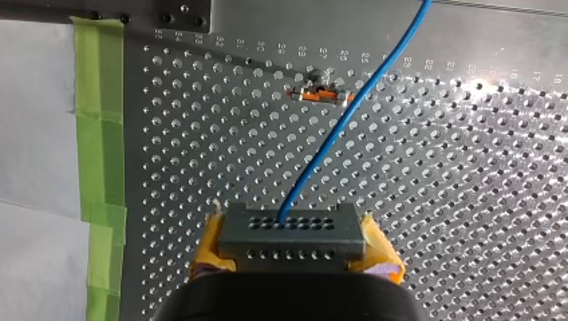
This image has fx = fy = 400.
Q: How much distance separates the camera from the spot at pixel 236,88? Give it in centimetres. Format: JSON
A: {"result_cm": 40}
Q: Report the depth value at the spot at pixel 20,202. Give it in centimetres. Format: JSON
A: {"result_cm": 45}
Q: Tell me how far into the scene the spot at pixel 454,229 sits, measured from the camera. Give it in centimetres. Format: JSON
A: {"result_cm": 43}
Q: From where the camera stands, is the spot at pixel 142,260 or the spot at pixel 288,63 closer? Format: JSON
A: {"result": "spot at pixel 288,63"}
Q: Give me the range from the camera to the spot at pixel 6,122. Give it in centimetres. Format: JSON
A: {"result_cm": 43}
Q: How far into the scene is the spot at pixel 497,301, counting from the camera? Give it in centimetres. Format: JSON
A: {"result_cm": 45}
